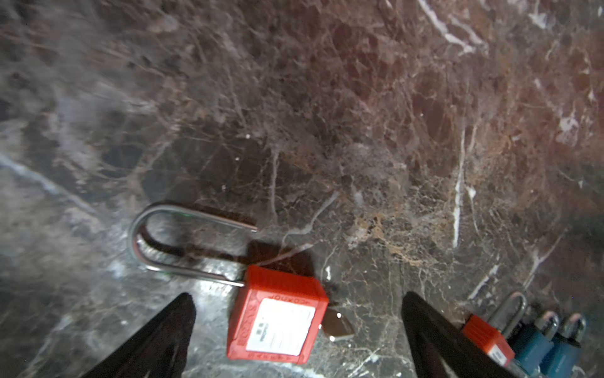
If the image is cropped to the columns between its right edge and the key seen at 339,324's center, is the steel shackle's center inside the crop?
(A) yes (B) no
B
To make the steel shackle bump the key seen at 339,324 by a sideways shove, should the shove go rightward or leftward, as the camera sees it?
(A) leftward (B) rightward
B
Sorting by position in the frame with the highest in the image listed first, which of the key seen at 339,324 or the steel shackle comes first?
(A) the steel shackle (B) the key
A
